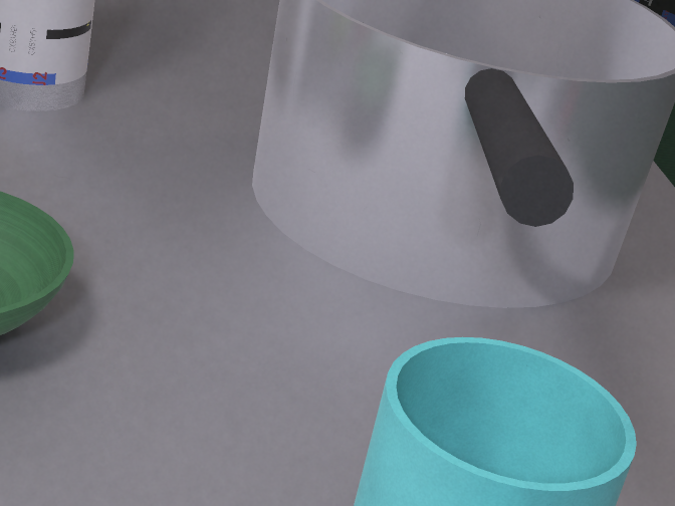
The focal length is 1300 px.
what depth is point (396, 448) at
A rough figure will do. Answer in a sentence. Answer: Point (396, 448) appears at a camera distance of 36 centimeters.
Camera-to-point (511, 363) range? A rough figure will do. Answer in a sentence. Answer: From the viewpoint of this photo, point (511, 363) is 40 centimeters away.
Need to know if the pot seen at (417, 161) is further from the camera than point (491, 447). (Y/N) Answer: Y.
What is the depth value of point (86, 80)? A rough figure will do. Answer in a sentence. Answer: The distance from the camera to point (86, 80) is 74 centimeters.
